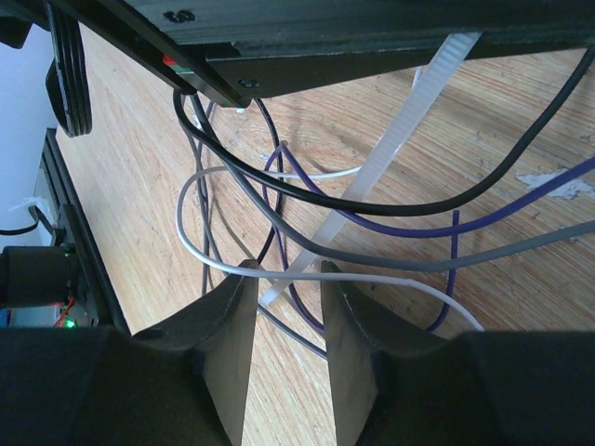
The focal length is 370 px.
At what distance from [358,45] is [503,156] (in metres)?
0.064

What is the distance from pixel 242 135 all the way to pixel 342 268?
0.102m

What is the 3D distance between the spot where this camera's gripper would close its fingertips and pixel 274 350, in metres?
0.052

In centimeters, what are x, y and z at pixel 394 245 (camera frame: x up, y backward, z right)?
(-0.8, -13.5, 3.5)

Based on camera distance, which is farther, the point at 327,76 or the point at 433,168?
the point at 433,168

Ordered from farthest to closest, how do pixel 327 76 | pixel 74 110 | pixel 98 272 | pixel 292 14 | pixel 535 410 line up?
pixel 98 272
pixel 74 110
pixel 327 76
pixel 292 14
pixel 535 410

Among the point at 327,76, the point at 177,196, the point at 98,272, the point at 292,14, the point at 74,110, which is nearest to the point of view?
the point at 292,14

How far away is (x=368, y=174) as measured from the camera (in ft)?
0.255

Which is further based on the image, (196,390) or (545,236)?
(545,236)

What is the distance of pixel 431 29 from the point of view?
0.063 m

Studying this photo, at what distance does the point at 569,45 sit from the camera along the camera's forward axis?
6.2 cm

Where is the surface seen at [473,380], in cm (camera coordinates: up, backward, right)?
(-1.3, -3.0, 1.5)

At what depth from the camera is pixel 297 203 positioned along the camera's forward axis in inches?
6.83

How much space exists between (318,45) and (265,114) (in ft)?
0.387

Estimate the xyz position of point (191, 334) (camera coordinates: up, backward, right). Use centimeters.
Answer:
(-2.2, -7.4, -2.2)

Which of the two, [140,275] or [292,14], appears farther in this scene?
[140,275]

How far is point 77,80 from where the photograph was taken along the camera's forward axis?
0.106 metres

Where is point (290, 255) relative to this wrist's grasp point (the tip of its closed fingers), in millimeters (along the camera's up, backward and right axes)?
(3, -25, 1)

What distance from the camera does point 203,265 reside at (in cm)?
22.5

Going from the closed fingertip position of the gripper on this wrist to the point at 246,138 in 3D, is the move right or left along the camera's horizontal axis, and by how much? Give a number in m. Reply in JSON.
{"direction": "left", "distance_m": 0.024}

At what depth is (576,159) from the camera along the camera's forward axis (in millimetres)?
97

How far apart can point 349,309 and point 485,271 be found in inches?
1.97

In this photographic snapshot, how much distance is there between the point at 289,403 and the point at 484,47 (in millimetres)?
158

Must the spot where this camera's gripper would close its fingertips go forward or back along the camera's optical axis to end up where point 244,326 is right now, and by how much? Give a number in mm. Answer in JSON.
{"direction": "back", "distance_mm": 35}

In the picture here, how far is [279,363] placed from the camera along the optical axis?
17.5cm

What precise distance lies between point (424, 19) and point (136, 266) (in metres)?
0.294

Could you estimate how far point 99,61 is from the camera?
411 millimetres
